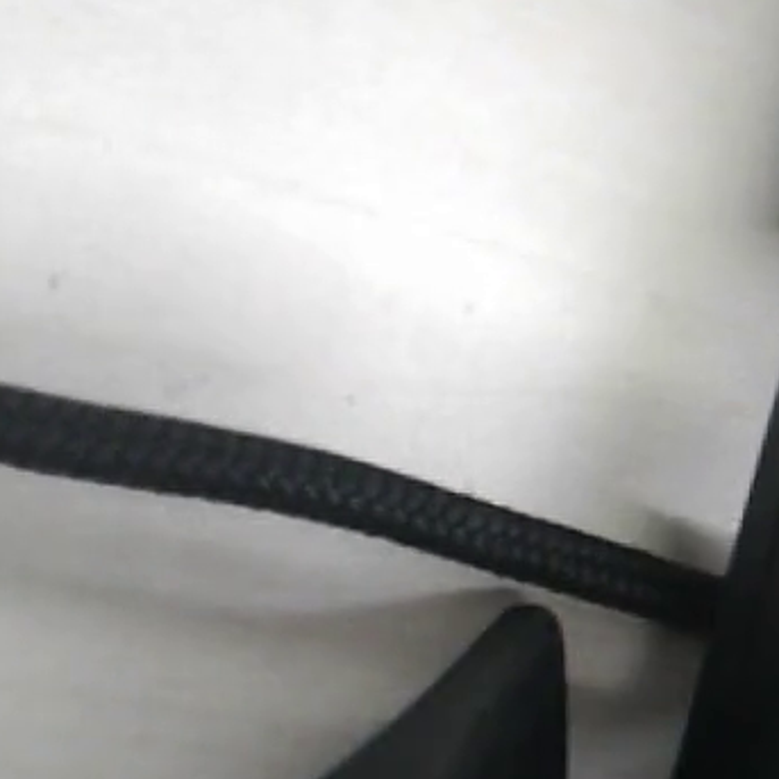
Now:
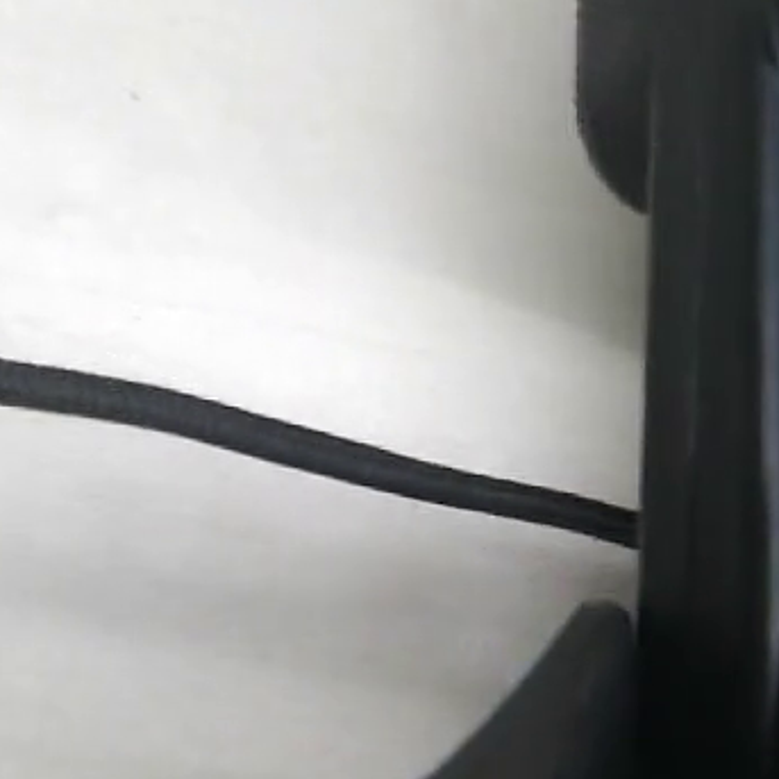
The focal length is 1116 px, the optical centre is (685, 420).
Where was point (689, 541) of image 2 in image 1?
moved
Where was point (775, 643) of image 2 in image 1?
moved
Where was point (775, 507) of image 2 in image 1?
moved
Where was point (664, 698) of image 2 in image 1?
moved
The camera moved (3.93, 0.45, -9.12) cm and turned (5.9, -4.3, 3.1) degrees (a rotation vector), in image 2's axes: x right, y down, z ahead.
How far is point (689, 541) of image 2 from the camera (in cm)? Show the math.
Match in image 1: it moved, so can't triangulate
Depth: about 10.5 cm
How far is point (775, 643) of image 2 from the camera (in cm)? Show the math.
Match in image 1: it moved, so can't triangulate
Depth: about 10.0 cm
